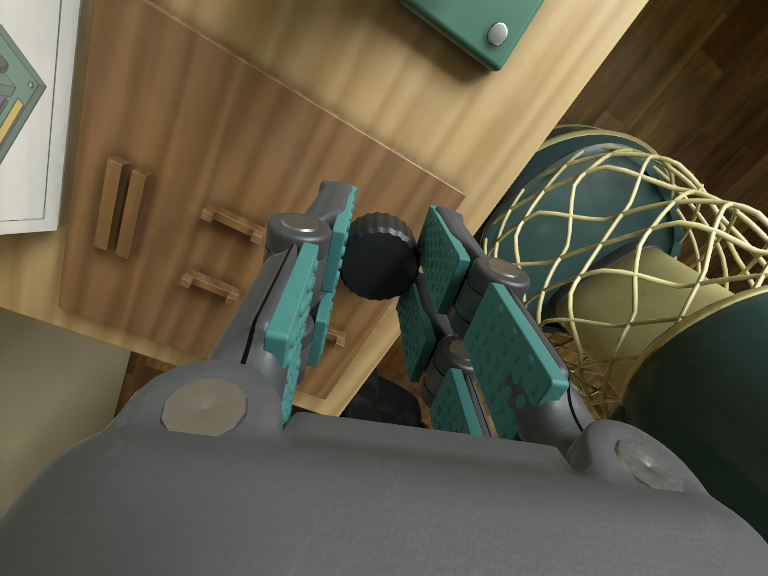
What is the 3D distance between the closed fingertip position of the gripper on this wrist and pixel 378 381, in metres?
0.73

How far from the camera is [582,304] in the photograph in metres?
0.88

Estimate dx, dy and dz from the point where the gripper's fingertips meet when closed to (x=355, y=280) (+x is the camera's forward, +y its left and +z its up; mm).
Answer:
(6, 9, -2)

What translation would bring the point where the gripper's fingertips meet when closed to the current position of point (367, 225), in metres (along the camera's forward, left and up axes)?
(-0.001, 0.004, 0.018)

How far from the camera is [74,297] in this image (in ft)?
0.80

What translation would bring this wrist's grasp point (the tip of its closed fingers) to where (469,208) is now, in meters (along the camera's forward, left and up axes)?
(0.099, -0.058, 0.047)

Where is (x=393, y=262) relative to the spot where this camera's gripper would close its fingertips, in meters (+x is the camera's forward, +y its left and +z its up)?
(0.003, -0.005, 0.005)

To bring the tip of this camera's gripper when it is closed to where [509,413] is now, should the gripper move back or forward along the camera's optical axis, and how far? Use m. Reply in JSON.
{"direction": "back", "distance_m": 0.062}

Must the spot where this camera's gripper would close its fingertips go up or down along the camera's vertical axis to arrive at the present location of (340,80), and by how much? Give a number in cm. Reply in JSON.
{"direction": "up", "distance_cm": 10.8}

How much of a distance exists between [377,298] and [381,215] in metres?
0.03

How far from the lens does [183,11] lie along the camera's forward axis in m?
0.17

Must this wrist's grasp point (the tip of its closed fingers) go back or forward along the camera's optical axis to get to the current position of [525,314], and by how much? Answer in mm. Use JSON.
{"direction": "back", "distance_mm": 52}

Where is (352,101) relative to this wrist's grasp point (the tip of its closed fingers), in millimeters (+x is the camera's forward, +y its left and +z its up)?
(64, 16, 99)

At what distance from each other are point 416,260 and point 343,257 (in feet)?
0.09

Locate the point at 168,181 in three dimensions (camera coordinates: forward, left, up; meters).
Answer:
(0.205, 0.128, 0.063)

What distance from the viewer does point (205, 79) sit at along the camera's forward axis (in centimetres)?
17.9

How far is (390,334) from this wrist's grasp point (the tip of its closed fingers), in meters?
0.16

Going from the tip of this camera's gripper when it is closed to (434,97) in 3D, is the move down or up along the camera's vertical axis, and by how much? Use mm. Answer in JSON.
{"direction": "up", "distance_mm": 102}

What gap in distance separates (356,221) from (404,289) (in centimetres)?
3.3

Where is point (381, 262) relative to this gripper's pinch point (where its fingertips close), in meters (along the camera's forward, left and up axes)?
(0.003, -0.001, 0.004)
